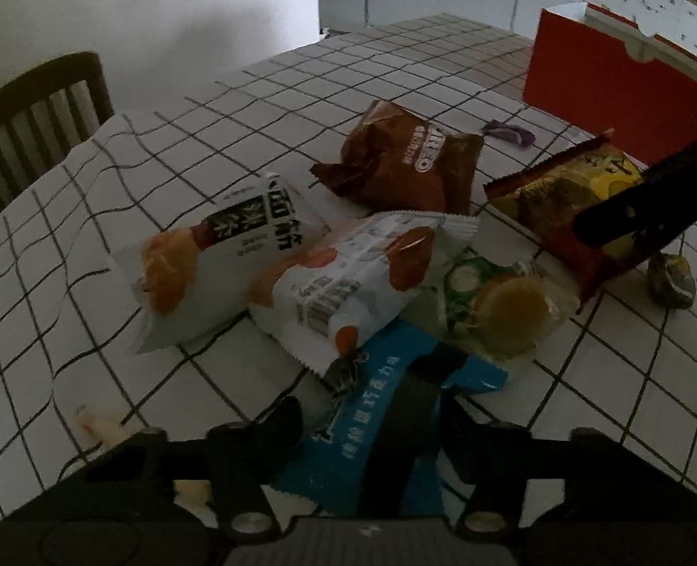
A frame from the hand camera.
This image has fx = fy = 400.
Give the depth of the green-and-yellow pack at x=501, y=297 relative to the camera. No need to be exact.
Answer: 16 cm
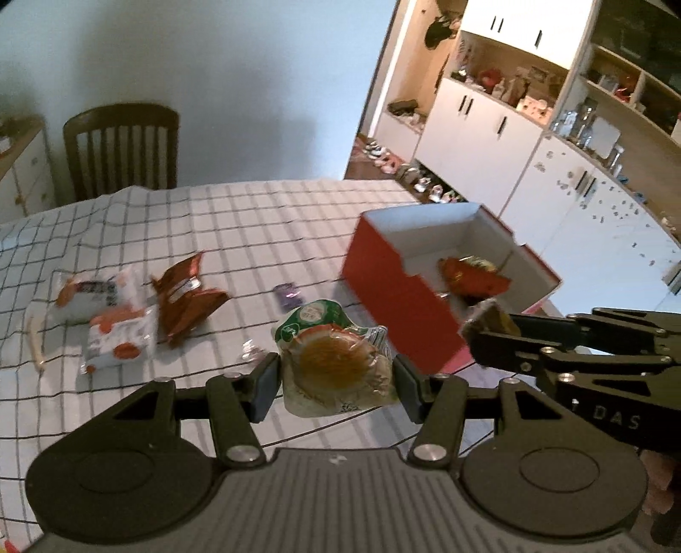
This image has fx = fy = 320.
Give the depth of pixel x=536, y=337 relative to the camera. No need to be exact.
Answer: 16 cm
